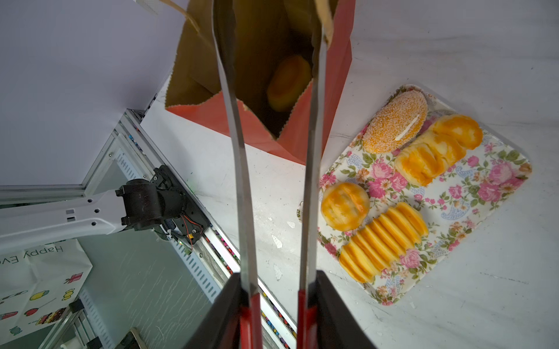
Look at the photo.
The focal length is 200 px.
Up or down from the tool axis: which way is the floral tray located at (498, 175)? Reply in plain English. In gripper coordinates, the vertical direction toward the floral tray located at (498, 175) is down.
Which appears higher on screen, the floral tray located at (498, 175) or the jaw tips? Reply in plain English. The floral tray located at (498, 175) is higher in the 2D image.
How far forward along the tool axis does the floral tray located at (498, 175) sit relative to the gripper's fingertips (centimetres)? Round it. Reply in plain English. Moving straight along its axis, the tool tip reaches the level of the floral tray located at (498, 175) after 20 centimetres.
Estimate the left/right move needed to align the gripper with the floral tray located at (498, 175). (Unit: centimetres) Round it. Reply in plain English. Taken left-right from the claw, the floral tray located at (498, 175) is located 34 centimetres right.
